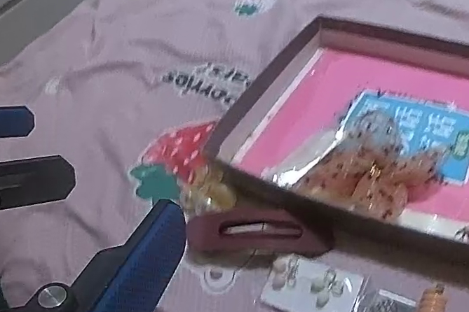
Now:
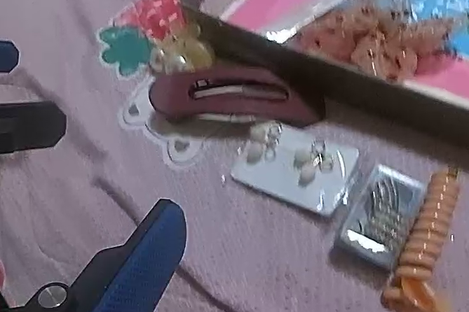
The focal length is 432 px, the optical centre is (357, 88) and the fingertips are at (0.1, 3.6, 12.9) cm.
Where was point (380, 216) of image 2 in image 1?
out of view
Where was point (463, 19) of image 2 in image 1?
[448, 149]
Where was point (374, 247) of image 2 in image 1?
out of view
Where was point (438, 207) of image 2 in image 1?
out of view
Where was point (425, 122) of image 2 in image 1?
[417, 246]
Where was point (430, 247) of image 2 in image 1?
out of view
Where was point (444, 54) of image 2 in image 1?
[433, 180]
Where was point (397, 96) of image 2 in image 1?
[392, 230]
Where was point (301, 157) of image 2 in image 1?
[317, 284]
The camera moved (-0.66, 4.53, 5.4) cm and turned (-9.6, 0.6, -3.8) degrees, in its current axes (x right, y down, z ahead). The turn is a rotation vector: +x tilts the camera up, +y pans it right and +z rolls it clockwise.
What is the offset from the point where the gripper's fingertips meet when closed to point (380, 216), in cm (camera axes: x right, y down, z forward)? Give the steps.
Match in image 1: out of view, so can't triangulate
Depth by eye ≈ 20.3 cm
Right of the camera ≈ 1.2 cm
Down from the camera ≈ 6.3 cm
From the fingertips = (right, down, depth) - fingertips = (1.2, 6.3, 20.3) - (0.1, 3.6, 12.9) = (1.1, 2.7, 7.4) cm
Would the fingertips close on that exact spot? no
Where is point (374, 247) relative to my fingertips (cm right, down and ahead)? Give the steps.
Match in image 1: out of view, so can't triangulate
Depth by eye ≈ 19.6 cm
Right of the camera ≈ 0.8 cm
Down from the camera ≈ 7.6 cm
From the fingertips = (right, down, depth) - fingertips = (0.8, 7.6, 19.6) - (0.1, 3.6, 12.9) = (0.7, 4.0, 6.7) cm
Would the fingertips close on that exact spot? no
